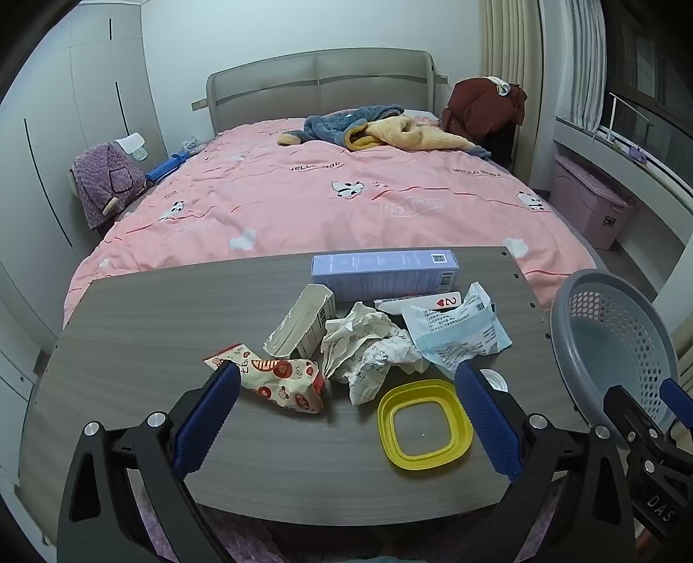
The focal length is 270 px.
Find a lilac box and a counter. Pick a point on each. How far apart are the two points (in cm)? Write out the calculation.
Lilac box: pixel (386, 277), depth ≈ 26.5 cm
Counter: pixel (130, 329), depth ≈ 28.0 cm
Offset in the image plane ≈ 34.9 cm
Depth offset = 28.0 - 26.5 = 1.5 cm
Straight-line distance = √(offset in the image plane² + depth offset²) = √(34.9² + 1.5²) = 34.9 cm
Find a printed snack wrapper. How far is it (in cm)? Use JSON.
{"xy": [282, 386], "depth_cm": 19.9}
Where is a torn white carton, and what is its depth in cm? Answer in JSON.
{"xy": [303, 323], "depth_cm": 23.0}
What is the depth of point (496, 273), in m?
0.307
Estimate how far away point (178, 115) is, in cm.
171.5
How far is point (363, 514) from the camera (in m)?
0.148
